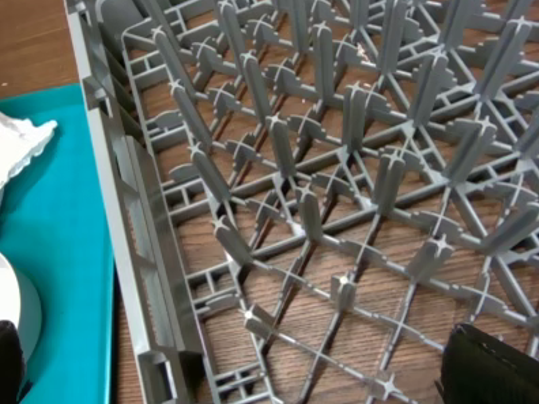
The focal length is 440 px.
The left/right gap between the gripper fingers and the grey dish rack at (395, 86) measures 0.128 metres to the right.
Only counting the approach direction, the teal tray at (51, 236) is forward of the fingertip plane by 0.252 metres.
The sideways correction needed to align the end effector with the teal tray is 0.155 metres to the left.
